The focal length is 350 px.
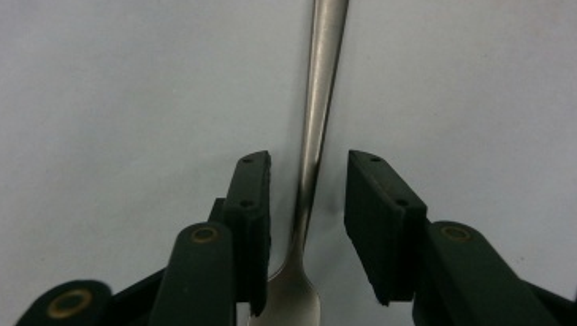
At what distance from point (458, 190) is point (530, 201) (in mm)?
27

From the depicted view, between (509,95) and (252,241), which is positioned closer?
(252,241)

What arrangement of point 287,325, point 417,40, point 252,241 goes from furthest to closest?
point 417,40 → point 287,325 → point 252,241

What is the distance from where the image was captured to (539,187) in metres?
0.12

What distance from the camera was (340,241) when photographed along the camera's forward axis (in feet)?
0.38

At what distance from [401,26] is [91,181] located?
0.12 m

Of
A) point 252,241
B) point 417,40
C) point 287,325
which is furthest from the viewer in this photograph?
point 417,40

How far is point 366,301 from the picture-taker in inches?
4.56

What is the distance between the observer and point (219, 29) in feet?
0.37

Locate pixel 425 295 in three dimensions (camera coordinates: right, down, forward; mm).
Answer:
(27, 26, 68)

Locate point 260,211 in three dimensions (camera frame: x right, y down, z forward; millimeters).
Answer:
(-6, 10, 69)

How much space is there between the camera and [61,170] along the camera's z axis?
107 millimetres

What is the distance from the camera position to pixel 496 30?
0.397ft

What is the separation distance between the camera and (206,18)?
11.1 centimetres

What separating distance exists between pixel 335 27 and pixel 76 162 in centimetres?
9.5

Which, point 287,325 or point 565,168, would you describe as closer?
point 287,325

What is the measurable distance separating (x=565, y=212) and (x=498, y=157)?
0.03 m

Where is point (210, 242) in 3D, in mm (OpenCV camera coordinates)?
(-15, 15, 64)

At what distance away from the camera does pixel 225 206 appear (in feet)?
0.23

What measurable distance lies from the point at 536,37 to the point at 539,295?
0.10 meters

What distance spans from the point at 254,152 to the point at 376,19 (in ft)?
0.20

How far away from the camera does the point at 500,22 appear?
12.1 cm

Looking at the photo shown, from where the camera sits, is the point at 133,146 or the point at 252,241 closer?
the point at 252,241
